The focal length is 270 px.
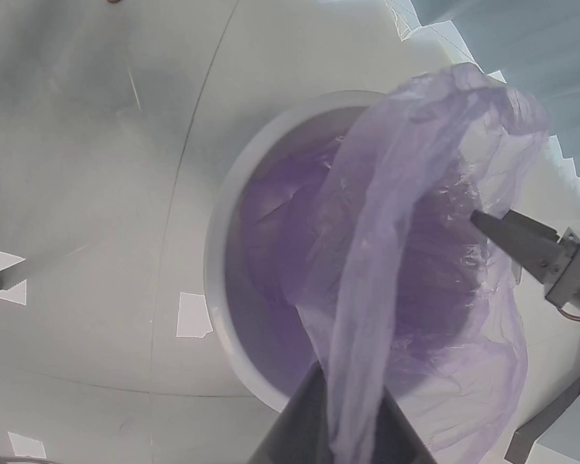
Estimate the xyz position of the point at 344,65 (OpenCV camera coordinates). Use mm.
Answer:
(88, -291, 421)

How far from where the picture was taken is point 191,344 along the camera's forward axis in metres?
0.356

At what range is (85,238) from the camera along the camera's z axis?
0.313m

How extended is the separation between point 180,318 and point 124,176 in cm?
19.6

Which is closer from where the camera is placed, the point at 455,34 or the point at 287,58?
the point at 287,58

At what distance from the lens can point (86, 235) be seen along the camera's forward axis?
0.314 m

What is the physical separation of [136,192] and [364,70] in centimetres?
41.8

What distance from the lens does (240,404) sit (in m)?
0.375

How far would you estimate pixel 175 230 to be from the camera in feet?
1.152

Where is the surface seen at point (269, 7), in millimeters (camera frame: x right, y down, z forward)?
(-48, -367, 372)

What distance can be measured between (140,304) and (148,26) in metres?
0.383

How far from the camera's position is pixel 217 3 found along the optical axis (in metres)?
0.346

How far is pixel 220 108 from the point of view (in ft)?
1.188

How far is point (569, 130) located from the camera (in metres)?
0.576

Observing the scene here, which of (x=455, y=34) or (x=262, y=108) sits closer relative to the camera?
(x=262, y=108)

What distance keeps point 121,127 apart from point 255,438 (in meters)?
0.488

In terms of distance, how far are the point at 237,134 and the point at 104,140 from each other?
0.583ft

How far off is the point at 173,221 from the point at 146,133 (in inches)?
4.77

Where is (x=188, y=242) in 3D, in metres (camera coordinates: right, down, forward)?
(-0.134, 0.014, 0.357)

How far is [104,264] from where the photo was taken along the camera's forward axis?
1.056 feet

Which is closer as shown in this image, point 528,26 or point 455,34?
point 528,26
